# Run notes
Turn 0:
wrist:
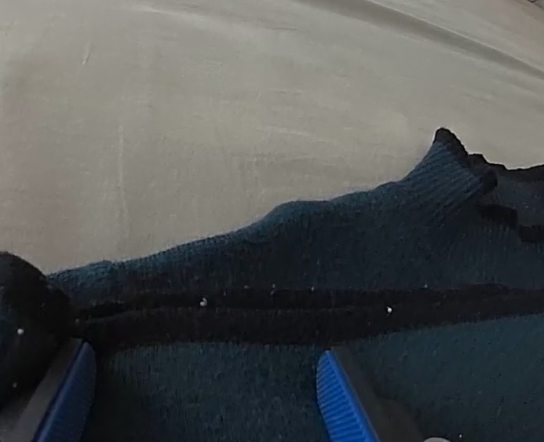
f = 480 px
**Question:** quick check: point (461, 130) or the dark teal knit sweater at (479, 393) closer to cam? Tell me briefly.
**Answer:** The nearer one is the dark teal knit sweater at (479, 393).

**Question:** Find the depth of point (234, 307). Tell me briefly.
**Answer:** The depth is 128 millimeters.

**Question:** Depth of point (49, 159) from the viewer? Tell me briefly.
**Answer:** 154 millimeters or so.

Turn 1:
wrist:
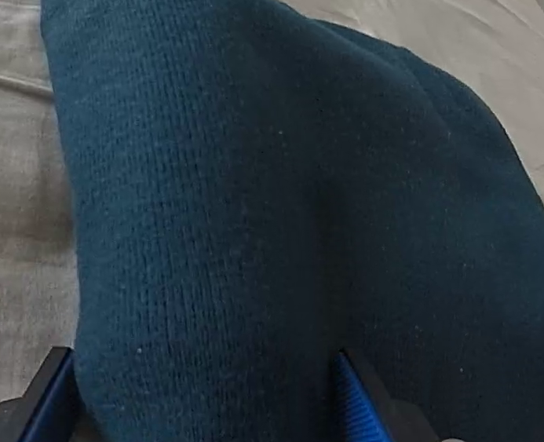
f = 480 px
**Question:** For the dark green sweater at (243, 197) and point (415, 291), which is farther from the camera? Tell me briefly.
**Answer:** It would be point (415, 291).

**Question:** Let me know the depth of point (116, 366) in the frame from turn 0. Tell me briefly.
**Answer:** About 108 millimeters from the camera.

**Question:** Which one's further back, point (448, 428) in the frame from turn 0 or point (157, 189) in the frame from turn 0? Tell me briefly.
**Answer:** Point (157, 189) in the frame from turn 0 sits farther back.

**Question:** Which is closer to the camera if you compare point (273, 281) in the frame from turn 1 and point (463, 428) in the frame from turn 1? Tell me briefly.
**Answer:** Looks like point (273, 281) in the frame from turn 1.

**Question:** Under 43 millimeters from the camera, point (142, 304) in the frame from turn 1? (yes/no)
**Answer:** no

